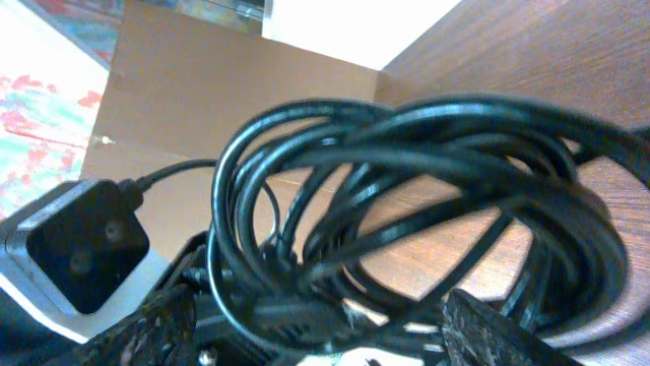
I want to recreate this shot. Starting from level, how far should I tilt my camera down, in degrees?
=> About 13°
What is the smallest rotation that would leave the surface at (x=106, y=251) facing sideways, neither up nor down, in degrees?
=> About 59°
